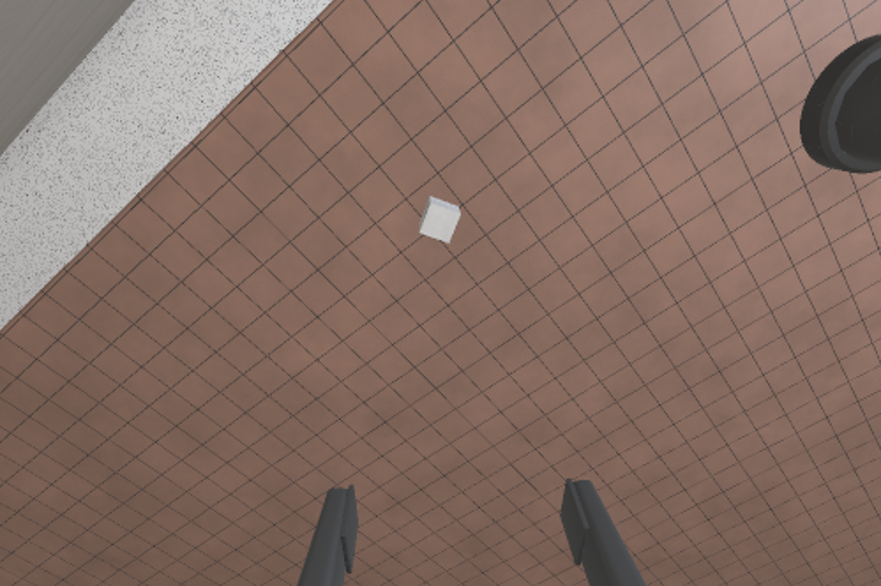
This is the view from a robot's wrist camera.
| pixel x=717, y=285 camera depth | 0.369 m |
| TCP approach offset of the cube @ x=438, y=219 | 0.206 m |
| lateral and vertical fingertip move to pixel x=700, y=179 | right 0.199 m, up 0.047 m |
